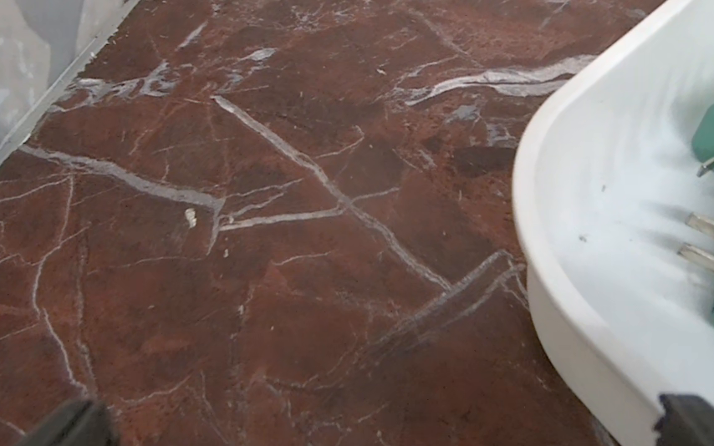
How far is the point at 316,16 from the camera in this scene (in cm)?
28.9

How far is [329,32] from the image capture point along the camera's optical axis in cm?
28.2

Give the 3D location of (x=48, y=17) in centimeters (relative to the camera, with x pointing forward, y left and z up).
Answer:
(34.1, 19.1, 12.0)

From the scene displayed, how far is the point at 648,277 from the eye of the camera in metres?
0.195

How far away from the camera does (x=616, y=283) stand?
0.642 ft

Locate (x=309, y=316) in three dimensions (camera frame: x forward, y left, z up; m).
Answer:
(0.207, 0.016, -0.029)

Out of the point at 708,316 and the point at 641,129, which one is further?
the point at 641,129

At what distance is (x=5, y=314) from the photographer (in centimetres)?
22.1

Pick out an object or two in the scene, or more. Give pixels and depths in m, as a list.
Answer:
- white box [580, 148]: 0.184 m

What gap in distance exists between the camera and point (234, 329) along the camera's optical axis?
20.8cm

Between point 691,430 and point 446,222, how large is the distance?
0.436ft

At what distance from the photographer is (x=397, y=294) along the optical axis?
0.207 metres

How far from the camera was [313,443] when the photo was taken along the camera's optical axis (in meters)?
0.187

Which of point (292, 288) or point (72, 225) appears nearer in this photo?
point (292, 288)

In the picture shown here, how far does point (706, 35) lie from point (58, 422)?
0.228m

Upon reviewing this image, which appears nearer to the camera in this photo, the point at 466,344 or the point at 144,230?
the point at 466,344

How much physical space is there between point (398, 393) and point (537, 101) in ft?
0.429

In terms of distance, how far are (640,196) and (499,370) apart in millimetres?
83
